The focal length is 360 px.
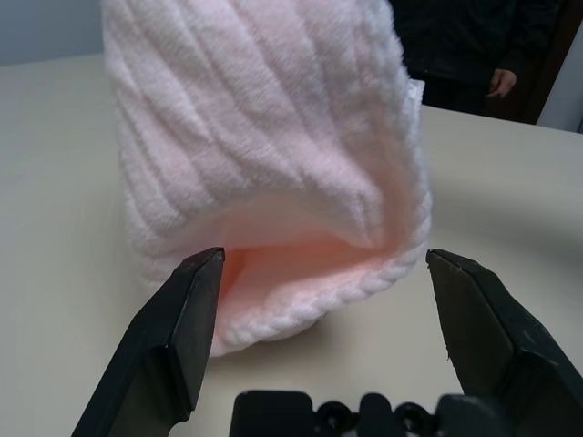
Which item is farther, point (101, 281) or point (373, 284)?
point (101, 281)

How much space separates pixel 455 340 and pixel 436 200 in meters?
0.316

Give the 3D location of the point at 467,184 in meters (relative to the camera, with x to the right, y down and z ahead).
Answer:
(0.210, -0.047, 0.426)

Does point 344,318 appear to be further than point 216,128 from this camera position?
Yes

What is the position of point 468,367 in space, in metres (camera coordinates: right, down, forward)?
(0.045, 0.037, 0.091)

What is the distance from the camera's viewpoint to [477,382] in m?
0.086

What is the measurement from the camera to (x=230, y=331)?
166 mm

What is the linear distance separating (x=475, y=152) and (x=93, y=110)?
59.6cm

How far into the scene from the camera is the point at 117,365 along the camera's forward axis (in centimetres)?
6.9

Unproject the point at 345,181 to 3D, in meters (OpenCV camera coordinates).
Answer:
(0.021, -0.016, 0.141)

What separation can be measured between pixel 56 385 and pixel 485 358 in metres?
0.218

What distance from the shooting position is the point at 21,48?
32.78 inches

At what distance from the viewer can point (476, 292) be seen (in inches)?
3.58

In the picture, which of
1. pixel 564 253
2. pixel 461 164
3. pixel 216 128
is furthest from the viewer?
pixel 461 164

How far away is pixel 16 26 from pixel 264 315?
1.021 meters

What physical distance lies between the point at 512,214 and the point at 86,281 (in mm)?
404

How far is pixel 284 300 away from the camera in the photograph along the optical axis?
163 millimetres

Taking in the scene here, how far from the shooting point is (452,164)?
0.473 meters

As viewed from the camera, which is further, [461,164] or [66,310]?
[461,164]

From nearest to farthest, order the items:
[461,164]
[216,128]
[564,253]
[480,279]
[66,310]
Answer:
[480,279]
[216,128]
[66,310]
[564,253]
[461,164]

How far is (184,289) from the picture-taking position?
3.53 inches

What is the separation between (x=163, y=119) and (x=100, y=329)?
0.521 ft

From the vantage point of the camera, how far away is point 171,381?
0.078m
